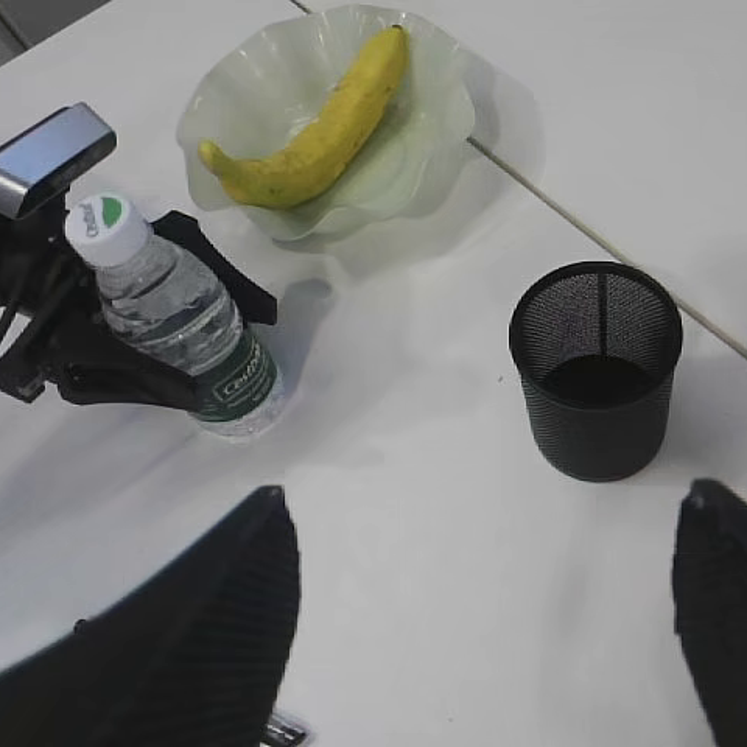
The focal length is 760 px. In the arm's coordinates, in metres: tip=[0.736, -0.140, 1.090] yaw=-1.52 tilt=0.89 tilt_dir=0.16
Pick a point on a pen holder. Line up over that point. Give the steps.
Pen holder: at (595, 371)
Spot straight below the gripper: (548, 655)
Error right in the picture ≈ 0.037 m
Error up in the picture ≈ 0.160 m
Picture right, in the arm's axes = (cos(yaw), sin(yaw)) = (cos(-1.52), sin(-1.52)) = (0.051, -0.999)
Picture up, in the arm's axes = (-sin(yaw), cos(yaw)) = (0.999, 0.051)
Move = error right × picture right + error up × picture up = 0.037 × (0.051, -0.999) + 0.160 × (0.999, 0.051) = (0.162, -0.029) m
Goal = tip + move = (0.736, -0.140) + (0.162, -0.029) = (0.898, -0.169) m
Distance to move = √(0.162² + (-0.029)²) = 0.165 m
Already lined up (within 0.02 m)? 0.165 ≥ 0.02, so no
